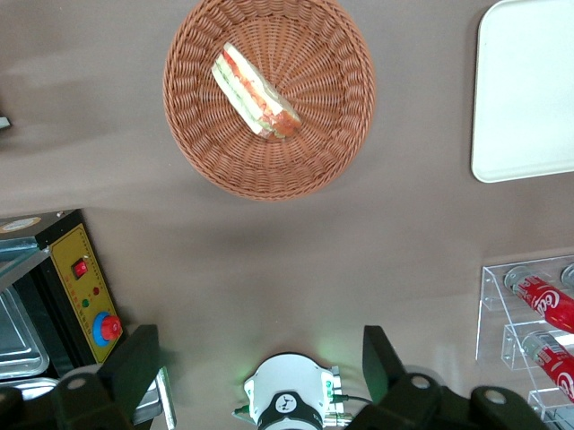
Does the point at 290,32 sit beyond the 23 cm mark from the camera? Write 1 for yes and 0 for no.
1
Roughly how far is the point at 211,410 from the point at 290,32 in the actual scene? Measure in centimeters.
~76.5 cm
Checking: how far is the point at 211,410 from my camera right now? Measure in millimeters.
~770 mm
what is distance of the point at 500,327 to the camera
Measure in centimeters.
~70.3 cm
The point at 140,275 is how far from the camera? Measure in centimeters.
~64.1 cm
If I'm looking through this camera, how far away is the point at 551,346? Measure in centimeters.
~60.4 cm
